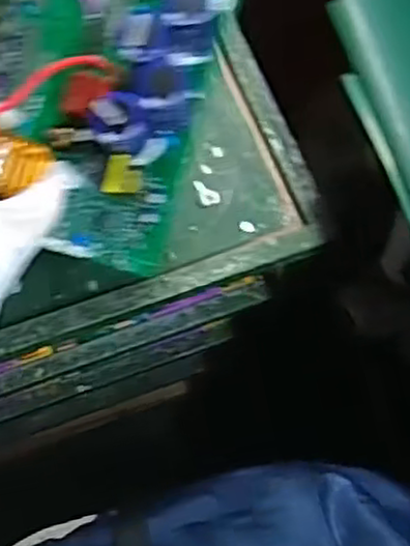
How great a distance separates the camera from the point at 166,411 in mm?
1162

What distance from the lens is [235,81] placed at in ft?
2.12

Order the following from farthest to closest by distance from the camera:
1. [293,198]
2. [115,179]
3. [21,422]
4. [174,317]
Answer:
[21,422], [174,317], [293,198], [115,179]

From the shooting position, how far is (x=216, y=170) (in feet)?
2.08

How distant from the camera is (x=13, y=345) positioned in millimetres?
553

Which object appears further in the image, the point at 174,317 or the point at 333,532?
the point at 174,317

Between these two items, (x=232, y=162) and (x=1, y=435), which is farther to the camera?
(x=1, y=435)

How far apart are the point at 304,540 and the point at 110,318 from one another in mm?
210

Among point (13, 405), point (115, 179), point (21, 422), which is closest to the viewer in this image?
point (115, 179)

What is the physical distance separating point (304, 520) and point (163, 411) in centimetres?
67.1

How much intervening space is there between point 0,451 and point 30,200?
0.55m

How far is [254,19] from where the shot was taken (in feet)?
2.87

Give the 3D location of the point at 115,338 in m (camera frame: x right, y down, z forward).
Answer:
(-0.083, 0.060, 0.677)

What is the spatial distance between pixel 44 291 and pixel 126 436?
2.059 ft

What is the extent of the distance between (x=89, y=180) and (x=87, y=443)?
78.6 centimetres

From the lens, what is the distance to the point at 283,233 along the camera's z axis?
62.9cm

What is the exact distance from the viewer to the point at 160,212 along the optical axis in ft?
1.48

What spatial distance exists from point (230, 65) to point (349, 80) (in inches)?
6.25

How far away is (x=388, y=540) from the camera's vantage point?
1.624ft

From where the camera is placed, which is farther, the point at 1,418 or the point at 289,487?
the point at 1,418

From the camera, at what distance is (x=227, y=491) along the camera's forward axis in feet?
1.84

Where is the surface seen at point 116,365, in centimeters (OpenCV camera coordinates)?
(-9.5, 9.9, 78.7)

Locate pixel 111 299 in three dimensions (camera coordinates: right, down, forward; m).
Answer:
(-0.072, 0.021, 0.567)
